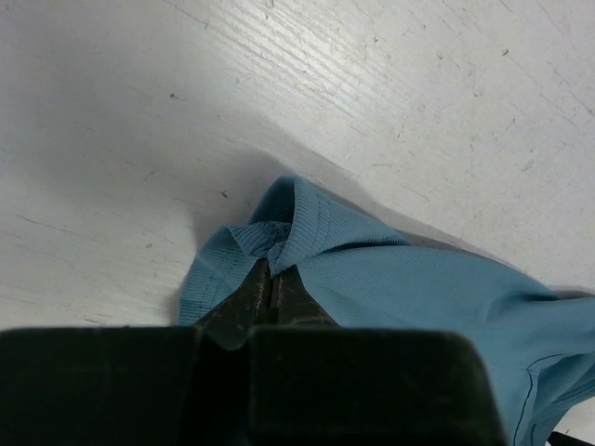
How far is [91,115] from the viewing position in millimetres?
139

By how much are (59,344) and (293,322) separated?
0.06m

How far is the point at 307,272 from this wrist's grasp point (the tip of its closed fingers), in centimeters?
4.2

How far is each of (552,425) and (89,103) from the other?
1.471 feet

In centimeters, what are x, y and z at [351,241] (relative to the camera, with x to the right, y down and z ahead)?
(3.0, 0.7, 18.0)

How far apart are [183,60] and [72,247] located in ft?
0.31

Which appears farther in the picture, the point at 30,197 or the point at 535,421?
the point at 535,421

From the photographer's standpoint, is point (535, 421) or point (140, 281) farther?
point (535, 421)

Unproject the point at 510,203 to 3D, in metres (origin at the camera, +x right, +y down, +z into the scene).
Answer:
(0.132, -0.014, 0.216)

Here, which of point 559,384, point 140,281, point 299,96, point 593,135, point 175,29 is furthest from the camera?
point 559,384

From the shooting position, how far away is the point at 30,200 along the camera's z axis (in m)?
0.15

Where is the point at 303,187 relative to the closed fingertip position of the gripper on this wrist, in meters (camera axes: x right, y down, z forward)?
(0.011, -0.034, 0.015)

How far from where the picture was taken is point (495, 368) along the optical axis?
30.1cm

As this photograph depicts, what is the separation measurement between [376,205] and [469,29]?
8.9 centimetres

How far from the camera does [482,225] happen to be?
0.719 ft

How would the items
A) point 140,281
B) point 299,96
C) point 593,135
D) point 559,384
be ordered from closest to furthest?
point 299,96 → point 140,281 → point 593,135 → point 559,384

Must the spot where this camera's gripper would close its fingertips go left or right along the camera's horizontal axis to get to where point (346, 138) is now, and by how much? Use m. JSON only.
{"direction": "right", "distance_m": 0.031}

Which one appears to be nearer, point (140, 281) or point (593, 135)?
point (140, 281)

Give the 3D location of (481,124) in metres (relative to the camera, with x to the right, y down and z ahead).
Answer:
(0.097, -0.052, 0.184)

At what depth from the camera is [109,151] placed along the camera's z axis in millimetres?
146

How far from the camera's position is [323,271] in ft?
0.63

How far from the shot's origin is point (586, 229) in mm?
246

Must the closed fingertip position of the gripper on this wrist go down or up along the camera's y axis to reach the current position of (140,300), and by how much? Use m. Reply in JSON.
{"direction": "down", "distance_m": 0.021}

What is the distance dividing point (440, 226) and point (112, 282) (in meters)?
0.18

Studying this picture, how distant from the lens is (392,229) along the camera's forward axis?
0.636 feet

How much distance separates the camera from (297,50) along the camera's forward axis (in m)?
0.15

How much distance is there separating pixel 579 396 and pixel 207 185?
38.5 cm
